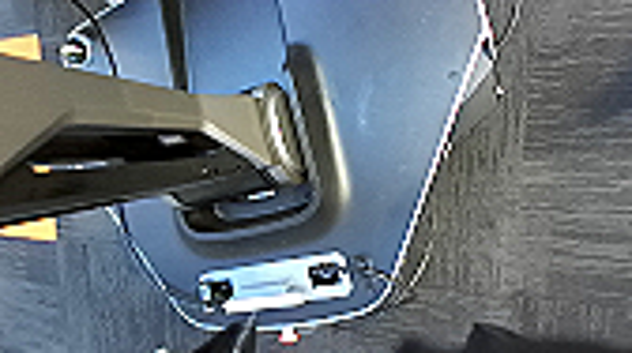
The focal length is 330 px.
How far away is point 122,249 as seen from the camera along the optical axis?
0.925 metres

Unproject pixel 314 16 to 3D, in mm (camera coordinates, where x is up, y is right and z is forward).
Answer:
(211, 9, 424)

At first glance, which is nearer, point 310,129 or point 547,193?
point 310,129

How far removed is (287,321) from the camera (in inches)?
16.98

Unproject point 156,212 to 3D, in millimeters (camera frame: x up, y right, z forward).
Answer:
(-50, -231, 503)

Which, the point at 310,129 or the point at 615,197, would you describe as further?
the point at 615,197

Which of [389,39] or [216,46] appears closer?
[389,39]

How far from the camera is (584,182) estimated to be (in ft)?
1.849

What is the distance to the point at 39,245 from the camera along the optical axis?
3.393 ft

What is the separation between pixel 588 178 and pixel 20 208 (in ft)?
2.437

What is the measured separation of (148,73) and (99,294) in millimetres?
784

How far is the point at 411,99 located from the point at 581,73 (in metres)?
0.392

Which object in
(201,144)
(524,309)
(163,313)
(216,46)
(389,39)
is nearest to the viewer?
(201,144)

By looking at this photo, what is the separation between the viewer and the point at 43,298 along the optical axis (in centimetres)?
106.5

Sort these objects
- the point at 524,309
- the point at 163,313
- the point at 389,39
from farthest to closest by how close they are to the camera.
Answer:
the point at 163,313 > the point at 524,309 > the point at 389,39

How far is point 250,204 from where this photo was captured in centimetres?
49.0

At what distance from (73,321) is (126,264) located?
1.073 ft

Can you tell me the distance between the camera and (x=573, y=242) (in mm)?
580

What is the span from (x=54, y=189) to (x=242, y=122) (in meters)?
0.179

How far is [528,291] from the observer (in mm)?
613

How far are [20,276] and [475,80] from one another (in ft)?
4.651

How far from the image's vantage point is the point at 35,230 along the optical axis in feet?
3.436

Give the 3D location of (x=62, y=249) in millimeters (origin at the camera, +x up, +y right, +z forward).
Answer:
(-216, -752, 1002)
